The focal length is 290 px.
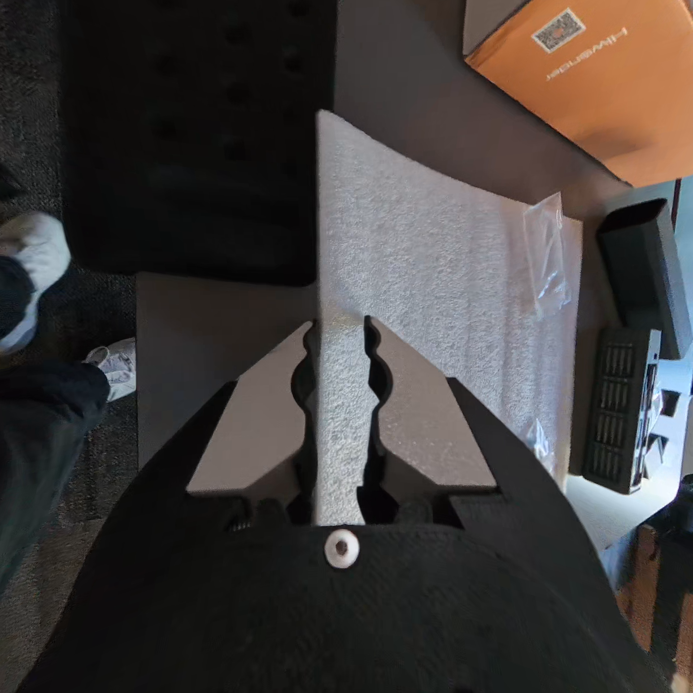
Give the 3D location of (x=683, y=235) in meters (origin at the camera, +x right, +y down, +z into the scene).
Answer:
(0.475, -0.156, 0.410)

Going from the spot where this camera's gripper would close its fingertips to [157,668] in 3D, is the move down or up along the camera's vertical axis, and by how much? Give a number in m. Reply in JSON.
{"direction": "down", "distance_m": 0.056}

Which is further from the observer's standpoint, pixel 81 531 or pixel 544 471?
pixel 81 531

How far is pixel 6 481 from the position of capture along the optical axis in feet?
0.885

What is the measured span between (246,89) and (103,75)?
4.8cm

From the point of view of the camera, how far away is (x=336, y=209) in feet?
0.492

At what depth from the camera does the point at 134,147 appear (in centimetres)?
10.3

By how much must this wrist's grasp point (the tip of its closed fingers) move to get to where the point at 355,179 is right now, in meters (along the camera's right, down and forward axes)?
(0.006, -0.075, 0.001)

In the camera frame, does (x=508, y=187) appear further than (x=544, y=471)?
Yes

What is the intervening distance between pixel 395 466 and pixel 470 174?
0.215 metres

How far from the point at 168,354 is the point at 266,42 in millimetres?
137

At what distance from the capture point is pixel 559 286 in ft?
0.861

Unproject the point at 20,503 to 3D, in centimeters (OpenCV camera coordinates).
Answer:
(-31.8, 15.3, 28.3)

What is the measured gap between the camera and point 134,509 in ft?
0.196

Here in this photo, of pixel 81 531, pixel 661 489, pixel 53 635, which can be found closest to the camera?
pixel 53 635

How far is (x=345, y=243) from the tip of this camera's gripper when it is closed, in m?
0.042

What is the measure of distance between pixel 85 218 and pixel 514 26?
239 millimetres

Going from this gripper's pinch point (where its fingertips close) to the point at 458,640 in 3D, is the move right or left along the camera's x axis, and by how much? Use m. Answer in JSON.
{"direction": "right", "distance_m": 0.017}

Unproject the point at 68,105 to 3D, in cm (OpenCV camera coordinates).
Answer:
(-9.2, -8.0, 9.6)

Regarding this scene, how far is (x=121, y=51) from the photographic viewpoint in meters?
0.099

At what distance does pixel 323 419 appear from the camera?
0.161 meters

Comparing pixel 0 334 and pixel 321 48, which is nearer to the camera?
pixel 321 48

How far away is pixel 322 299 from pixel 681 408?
2.110 feet

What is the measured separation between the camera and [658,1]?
0.147m

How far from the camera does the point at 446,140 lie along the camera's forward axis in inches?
7.54

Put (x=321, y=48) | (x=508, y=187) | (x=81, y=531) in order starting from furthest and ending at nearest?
(x=81, y=531)
(x=508, y=187)
(x=321, y=48)

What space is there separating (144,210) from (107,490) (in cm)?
87.0
